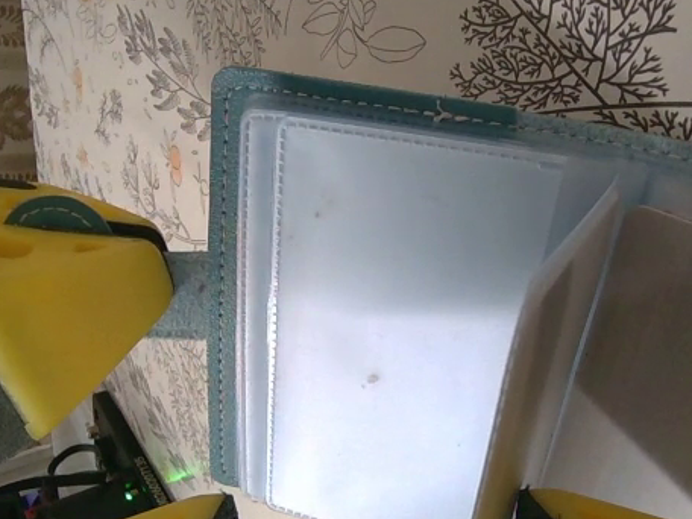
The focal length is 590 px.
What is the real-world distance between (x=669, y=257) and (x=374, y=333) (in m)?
0.054

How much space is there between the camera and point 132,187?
12.45 inches

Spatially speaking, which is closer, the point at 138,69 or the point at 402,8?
the point at 402,8

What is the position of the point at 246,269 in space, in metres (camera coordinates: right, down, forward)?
(-0.020, 0.002, 0.123)

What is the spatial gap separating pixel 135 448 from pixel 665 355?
1.244ft

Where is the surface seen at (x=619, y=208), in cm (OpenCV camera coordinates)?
(4.3, -0.8, 9.1)

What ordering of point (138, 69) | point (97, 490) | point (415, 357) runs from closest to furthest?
point (415, 357) → point (138, 69) → point (97, 490)

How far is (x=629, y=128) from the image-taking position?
10.3 centimetres

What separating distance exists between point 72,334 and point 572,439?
9.4cm

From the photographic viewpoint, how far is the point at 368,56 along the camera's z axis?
0.155m

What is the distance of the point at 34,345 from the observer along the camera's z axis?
10.5 centimetres

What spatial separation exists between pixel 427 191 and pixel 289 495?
0.270 ft

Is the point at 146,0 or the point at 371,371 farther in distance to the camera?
the point at 146,0

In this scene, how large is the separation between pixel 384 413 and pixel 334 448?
0.017 meters

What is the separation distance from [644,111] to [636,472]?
0.202 ft

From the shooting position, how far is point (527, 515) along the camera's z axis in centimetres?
8.4

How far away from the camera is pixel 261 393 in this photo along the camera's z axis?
0.132m

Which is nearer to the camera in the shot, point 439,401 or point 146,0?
point 439,401

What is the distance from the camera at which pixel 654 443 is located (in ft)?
0.303

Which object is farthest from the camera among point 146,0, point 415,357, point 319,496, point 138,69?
point 138,69

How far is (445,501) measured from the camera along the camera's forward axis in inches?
4.81

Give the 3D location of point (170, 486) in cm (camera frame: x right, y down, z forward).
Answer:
(-10.8, 14.0, 36.2)

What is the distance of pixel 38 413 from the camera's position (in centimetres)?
10.7
